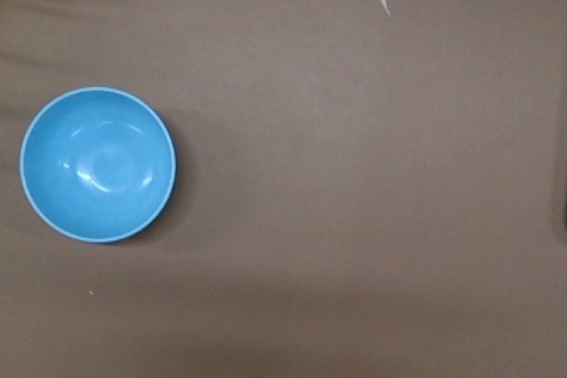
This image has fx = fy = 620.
Query: If I push the blue bowl at <98, 165> from its left side, will it move away from the centre or toward the centre of the photo?
Result: Toward the centre
Query: For a grab at the centre of this view, which way would the grab be too far relative to the blue bowl at <98, 165>, left or right?
Result: Right
